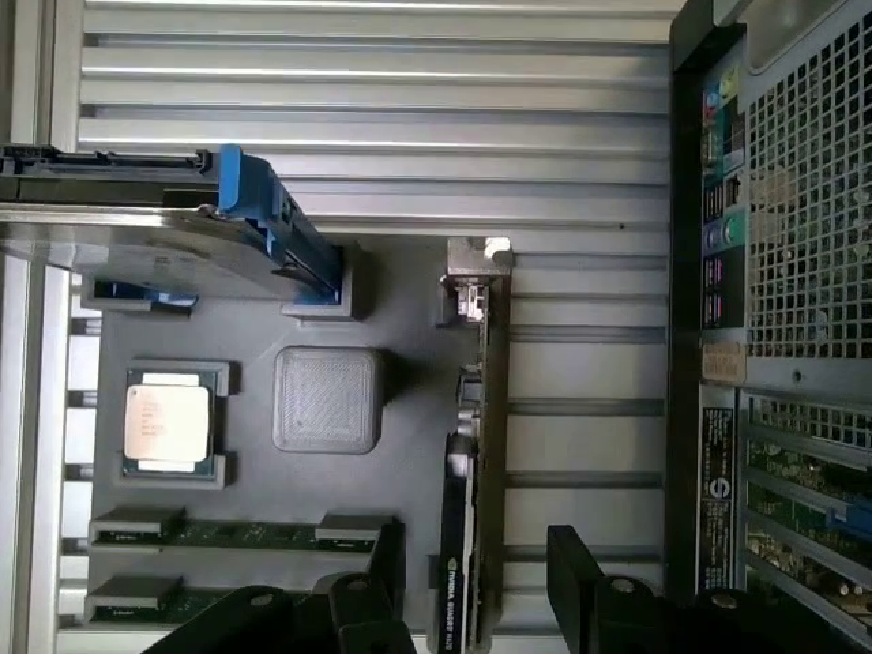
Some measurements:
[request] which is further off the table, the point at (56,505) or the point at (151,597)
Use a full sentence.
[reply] The one that's higher is the point at (151,597).
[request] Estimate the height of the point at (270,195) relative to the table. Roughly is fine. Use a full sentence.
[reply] The point at (270,195) is 154 mm above the table.
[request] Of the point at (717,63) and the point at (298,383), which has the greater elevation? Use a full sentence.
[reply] The one that's higher is the point at (298,383).
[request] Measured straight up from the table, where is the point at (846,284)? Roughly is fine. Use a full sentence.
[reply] Measured up from the table, the point at (846,284) is at 117 mm.
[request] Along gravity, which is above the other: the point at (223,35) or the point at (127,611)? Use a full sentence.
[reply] Of the point at (223,35) and the point at (127,611), the point at (127,611) is higher.
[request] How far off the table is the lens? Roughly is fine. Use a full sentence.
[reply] The camera is 291 mm above the table.
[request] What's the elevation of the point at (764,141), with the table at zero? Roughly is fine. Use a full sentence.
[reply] Relative to the table, the height of the point at (764,141) is 72 mm.
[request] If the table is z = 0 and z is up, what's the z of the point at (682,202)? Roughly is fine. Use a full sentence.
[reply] Measured up from the table, the point at (682,202) is at 20 mm.
